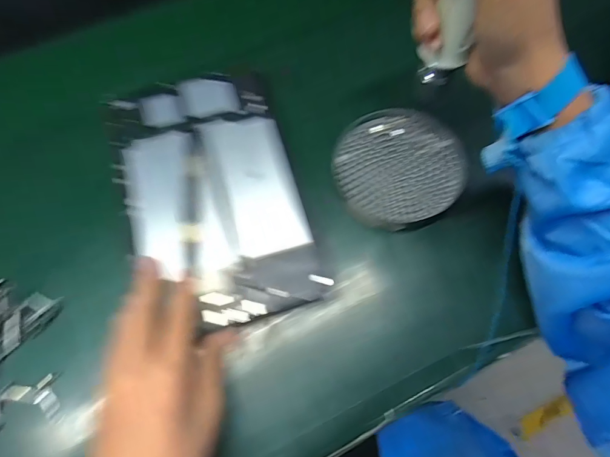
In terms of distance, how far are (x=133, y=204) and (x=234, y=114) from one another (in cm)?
12.5

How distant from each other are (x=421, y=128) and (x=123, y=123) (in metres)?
0.283

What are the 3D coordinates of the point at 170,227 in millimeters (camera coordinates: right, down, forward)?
(-114, -1, 324)

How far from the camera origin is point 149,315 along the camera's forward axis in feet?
0.912

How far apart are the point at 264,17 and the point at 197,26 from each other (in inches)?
3.65

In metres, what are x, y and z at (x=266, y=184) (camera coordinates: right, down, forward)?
(-0.034, -0.039, 0.337)

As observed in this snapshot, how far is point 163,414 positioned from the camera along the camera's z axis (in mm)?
239

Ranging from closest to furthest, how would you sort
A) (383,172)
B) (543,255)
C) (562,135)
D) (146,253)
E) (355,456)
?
1. (562,135)
2. (543,255)
3. (146,253)
4. (383,172)
5. (355,456)

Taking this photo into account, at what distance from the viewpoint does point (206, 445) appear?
10.13 inches

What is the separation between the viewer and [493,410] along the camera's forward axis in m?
0.949

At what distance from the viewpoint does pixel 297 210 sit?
1.070 ft

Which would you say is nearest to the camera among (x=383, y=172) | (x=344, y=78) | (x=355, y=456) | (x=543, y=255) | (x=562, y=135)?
(x=562, y=135)

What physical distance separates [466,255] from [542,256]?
7.0cm

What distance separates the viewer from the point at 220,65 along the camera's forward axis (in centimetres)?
52.5

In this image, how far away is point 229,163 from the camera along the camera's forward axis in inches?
13.55

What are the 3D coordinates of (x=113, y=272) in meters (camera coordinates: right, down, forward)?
(-0.173, 0.040, 0.344)

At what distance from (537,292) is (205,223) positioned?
27.7cm

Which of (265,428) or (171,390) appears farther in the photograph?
(265,428)

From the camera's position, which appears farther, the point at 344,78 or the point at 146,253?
the point at 344,78

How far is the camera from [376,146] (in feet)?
1.193

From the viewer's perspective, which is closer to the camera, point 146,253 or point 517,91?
point 517,91

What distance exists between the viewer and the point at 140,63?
51.0 cm

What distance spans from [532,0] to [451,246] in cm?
20.3
